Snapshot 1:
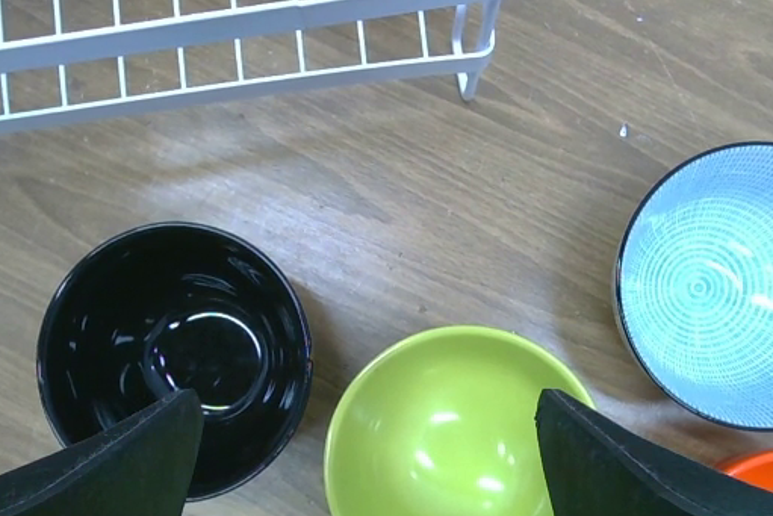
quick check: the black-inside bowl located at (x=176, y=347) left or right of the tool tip left
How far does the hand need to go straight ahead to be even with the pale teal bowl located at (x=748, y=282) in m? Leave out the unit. 0.107
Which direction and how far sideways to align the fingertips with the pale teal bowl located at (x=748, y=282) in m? right 0.171
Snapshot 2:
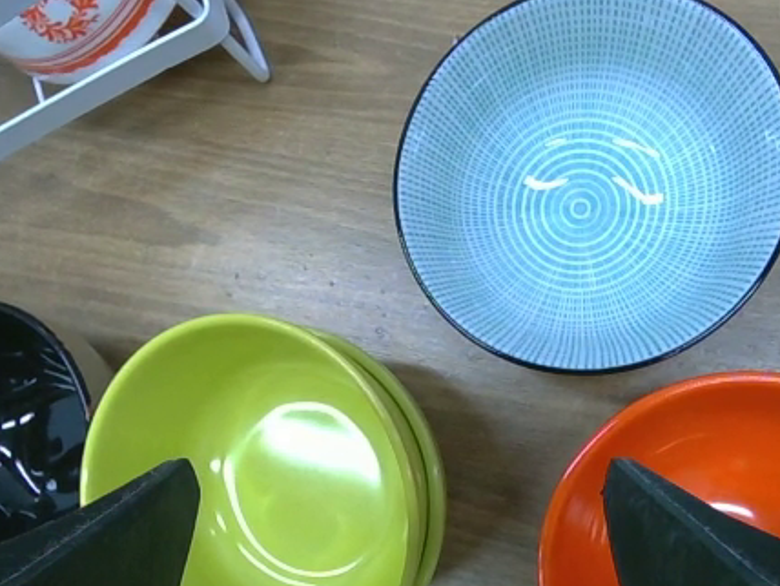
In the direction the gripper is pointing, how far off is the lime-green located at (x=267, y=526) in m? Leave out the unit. 0.042
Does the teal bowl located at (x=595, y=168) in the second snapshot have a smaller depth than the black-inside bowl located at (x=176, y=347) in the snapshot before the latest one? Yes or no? yes
